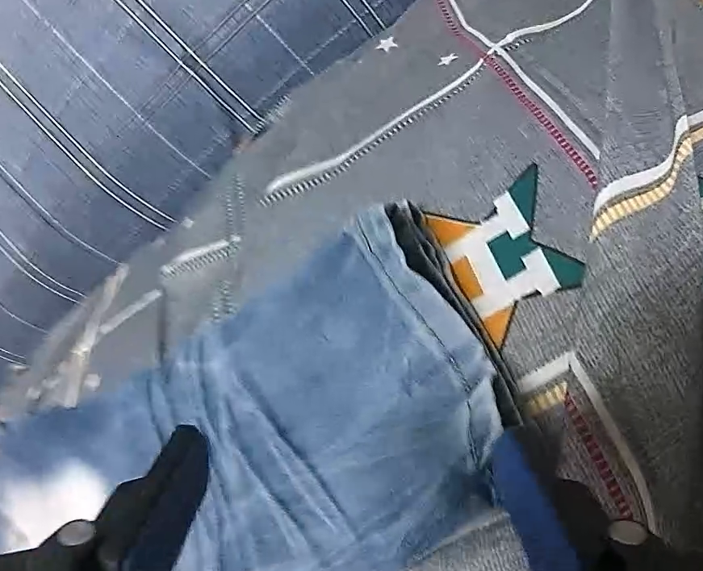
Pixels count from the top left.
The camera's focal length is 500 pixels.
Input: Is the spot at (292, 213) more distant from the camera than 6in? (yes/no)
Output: Yes
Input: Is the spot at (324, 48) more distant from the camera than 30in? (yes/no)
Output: No
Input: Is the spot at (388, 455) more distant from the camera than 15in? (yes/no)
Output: No
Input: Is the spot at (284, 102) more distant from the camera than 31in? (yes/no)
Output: No
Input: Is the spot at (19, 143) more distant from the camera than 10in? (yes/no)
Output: Yes
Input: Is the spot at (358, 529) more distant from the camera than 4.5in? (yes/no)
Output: Yes
